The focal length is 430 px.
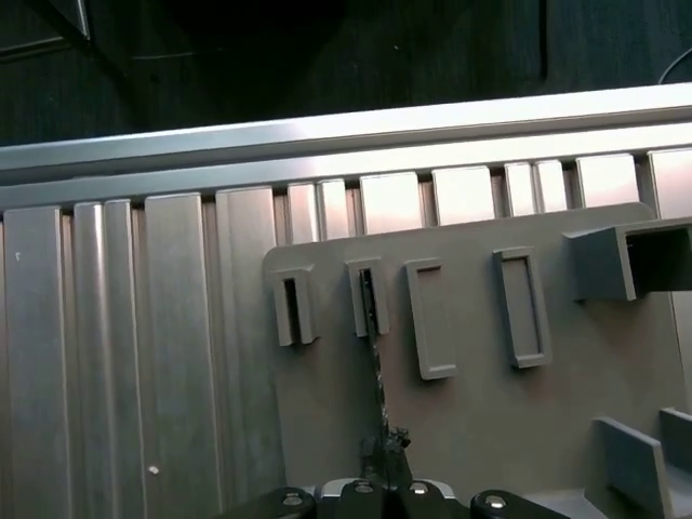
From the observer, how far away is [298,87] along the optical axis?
1086 millimetres

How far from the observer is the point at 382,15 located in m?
1.10

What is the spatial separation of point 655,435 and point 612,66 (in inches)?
47.04

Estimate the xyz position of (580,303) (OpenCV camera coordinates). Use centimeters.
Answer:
(12.2, 2.0, 22.1)

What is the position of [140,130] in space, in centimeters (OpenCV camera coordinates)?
(-52.2, -34.5, 108.5)

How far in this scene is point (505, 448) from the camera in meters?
0.22

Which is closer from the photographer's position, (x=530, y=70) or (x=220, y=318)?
(x=220, y=318)

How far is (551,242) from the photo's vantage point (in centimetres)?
22.3

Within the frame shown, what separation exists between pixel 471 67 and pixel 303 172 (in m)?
1.04

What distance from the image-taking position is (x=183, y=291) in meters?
0.23

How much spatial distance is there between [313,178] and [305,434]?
135 mm

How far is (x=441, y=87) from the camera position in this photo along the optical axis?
108.9 cm

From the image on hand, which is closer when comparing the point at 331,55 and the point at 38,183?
the point at 38,183

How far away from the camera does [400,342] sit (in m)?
0.22

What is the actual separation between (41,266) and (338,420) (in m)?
0.18

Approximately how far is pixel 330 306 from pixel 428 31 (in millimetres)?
1101

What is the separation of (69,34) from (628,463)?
1156mm

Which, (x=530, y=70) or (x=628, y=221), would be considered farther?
(x=530, y=70)

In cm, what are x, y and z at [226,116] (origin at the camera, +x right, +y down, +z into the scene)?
(-29.9, -37.8, 108.2)

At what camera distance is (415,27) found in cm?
110.1

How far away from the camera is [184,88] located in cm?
109.0
